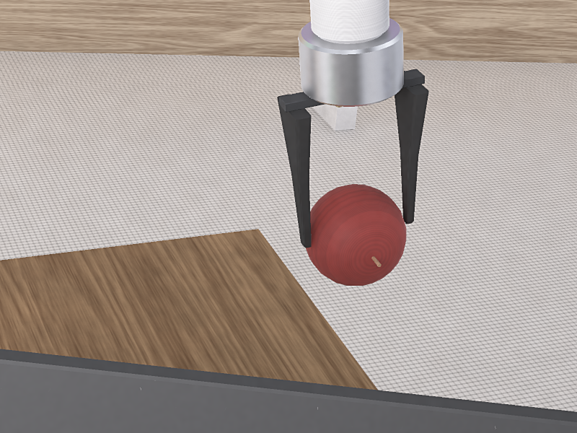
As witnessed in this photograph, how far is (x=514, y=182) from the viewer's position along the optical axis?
3373mm

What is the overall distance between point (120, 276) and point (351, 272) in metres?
0.581

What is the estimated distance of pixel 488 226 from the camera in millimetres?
3151

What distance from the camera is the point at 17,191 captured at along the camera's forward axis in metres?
3.107

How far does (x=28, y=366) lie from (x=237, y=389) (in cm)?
7.1

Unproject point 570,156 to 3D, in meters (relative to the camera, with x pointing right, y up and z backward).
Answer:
(0.747, 0.157, -3.535)

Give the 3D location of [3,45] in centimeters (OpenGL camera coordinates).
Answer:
(-81.6, 49.1, -383.5)

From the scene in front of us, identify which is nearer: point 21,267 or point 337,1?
point 337,1

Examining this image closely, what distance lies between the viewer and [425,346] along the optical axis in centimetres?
268.0

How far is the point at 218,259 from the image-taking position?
4.802ft

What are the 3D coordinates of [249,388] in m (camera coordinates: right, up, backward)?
(-0.013, -0.058, -0.449)

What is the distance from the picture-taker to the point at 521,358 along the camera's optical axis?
105.21 inches

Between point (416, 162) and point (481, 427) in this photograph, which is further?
point (416, 162)

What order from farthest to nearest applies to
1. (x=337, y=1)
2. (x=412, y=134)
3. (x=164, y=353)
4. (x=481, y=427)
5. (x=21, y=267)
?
(x=21, y=267) → (x=164, y=353) → (x=412, y=134) → (x=337, y=1) → (x=481, y=427)

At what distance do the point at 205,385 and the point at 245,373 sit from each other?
32.89 inches

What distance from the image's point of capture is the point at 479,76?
398.5 centimetres

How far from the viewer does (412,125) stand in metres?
0.854

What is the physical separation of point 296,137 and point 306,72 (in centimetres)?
4.1

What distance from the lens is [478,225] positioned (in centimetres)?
315.3

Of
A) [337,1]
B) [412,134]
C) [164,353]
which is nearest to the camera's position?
[337,1]

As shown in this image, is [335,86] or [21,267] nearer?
[335,86]

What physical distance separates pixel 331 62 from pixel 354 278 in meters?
0.158

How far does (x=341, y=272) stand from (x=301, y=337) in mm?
471
